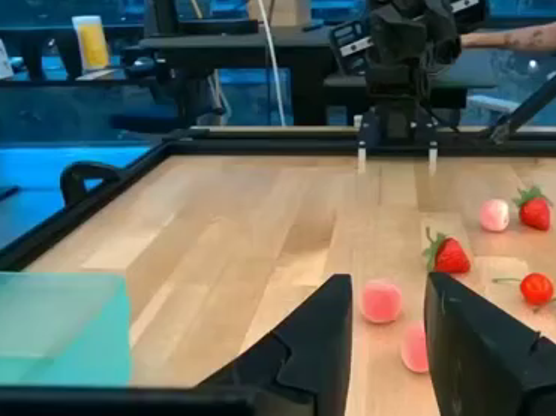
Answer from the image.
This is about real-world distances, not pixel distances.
- distance between the spot at pixel x=158, y=115 and the spot at pixel x=209, y=202: 8.2 feet
- depth of the spot at pixel x=240, y=93: 10.2 feet
- the spot at pixel x=209, y=202 depth: 2.0 feet
- the spot at pixel x=249, y=292 z-depth: 1.4 feet
- far object the spot at pixel x=11, y=361 vs the spot at pixel x=195, y=99: the spot at pixel x=195, y=99
- the spot at pixel x=249, y=292 to the spot at pixel x=240, y=93 dist: 9.2 feet
